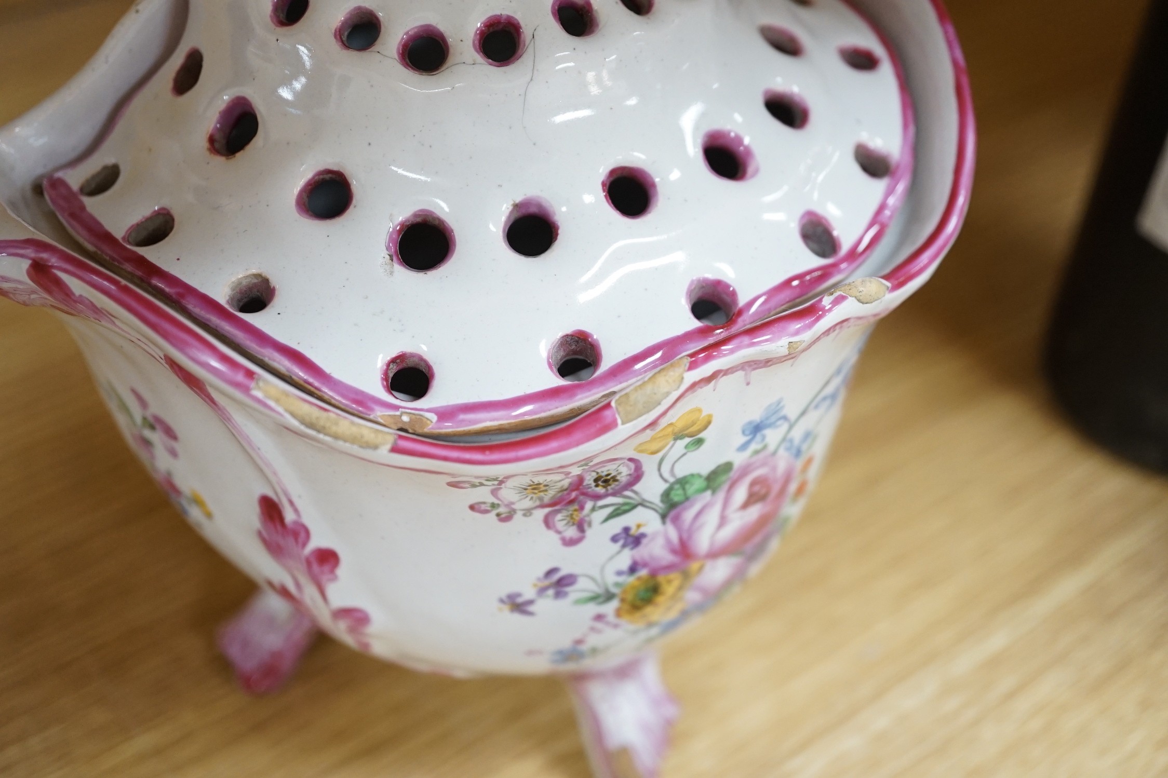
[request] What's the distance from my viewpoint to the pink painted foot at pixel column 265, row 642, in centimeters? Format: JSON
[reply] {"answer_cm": 45.8}
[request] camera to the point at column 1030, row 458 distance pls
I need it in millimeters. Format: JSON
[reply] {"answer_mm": 537}
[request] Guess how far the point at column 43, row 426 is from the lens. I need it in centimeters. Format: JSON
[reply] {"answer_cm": 51.3}
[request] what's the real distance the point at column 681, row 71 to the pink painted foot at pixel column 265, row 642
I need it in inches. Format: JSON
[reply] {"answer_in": 7.9}
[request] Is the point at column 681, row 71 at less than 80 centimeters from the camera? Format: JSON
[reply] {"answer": true}
